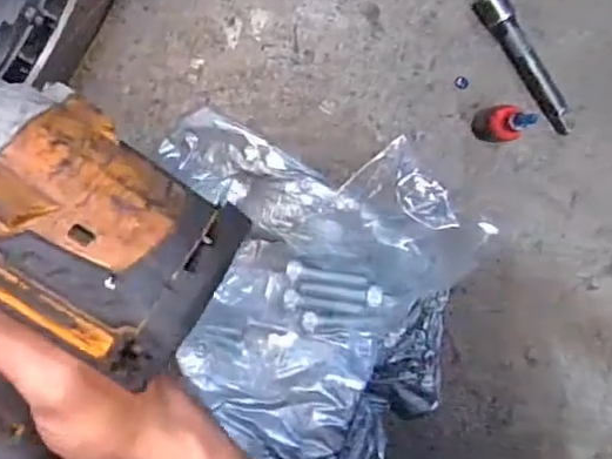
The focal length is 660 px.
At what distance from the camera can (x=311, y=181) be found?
0.473 m

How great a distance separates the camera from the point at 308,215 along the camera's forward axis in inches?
18.78

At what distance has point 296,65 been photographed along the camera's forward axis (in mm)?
511

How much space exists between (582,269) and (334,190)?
209 mm

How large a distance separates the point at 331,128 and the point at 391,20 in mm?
96

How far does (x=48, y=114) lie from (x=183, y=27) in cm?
32.5

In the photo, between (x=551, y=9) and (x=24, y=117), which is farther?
(x=551, y=9)

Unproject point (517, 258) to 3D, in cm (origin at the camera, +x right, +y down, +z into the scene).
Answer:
(16.1, 2.1, 53.3)

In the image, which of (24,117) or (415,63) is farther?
(415,63)

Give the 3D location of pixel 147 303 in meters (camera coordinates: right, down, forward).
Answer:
(-0.047, 0.022, 0.194)

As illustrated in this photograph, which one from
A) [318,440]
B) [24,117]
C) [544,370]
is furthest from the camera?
[544,370]

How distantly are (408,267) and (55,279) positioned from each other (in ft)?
1.131

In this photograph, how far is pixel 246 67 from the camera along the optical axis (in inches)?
19.92

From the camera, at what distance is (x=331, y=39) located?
0.510 m

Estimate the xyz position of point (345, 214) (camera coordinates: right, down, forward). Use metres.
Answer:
(0.028, -0.012, 0.483)

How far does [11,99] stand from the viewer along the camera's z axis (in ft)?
0.649

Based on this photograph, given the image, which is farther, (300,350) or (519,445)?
(519,445)

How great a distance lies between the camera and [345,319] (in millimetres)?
505

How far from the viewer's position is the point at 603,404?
21.95 inches

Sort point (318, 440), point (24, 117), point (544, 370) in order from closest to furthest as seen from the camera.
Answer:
point (24, 117)
point (318, 440)
point (544, 370)

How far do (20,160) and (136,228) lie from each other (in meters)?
0.040

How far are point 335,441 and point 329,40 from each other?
30.0cm

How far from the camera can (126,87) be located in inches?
19.82
